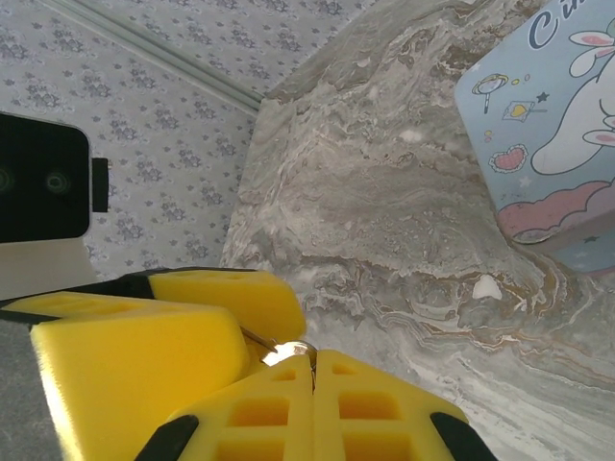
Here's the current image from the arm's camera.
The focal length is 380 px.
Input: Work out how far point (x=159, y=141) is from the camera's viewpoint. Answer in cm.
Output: The distance from the camera to point (x=159, y=141) is 72.8 cm.
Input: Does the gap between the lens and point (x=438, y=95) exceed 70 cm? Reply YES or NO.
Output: NO
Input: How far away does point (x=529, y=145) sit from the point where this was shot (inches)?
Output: The z-distance from the camera to point (x=529, y=145) is 7.4 in.
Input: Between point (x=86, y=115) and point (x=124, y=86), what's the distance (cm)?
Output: The distance from point (x=86, y=115) to point (x=124, y=86) is 9.3 cm.
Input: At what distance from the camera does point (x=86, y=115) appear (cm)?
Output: Point (x=86, y=115) sits 65.3 cm from the camera.
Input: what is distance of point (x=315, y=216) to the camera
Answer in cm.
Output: The z-distance from the camera to point (x=315, y=216) is 47.8 cm.
